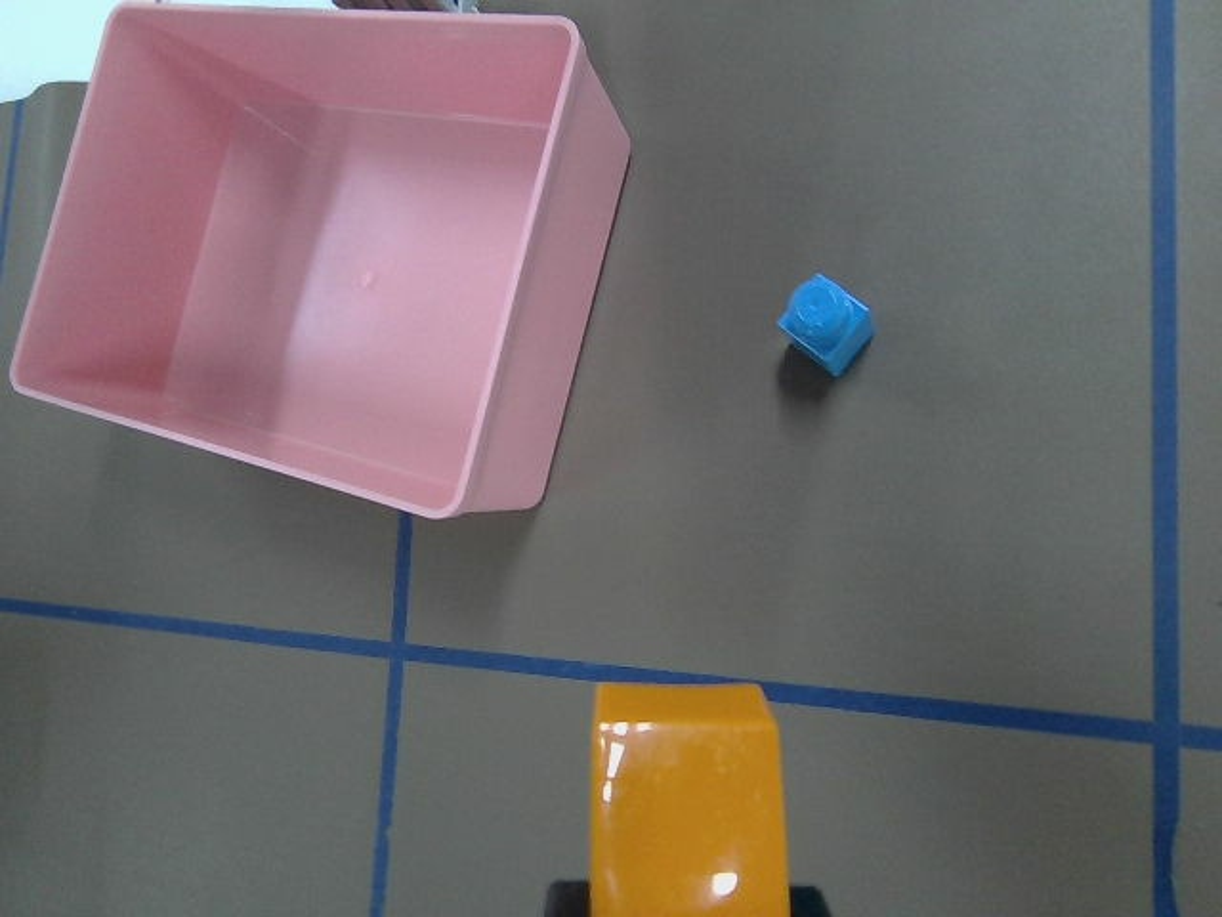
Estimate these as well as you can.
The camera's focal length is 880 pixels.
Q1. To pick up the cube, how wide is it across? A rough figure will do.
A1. 0.04m

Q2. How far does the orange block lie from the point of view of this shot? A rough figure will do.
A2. 0.14m

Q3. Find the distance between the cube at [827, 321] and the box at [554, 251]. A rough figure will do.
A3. 0.14m

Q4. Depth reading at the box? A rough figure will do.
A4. 0.43m

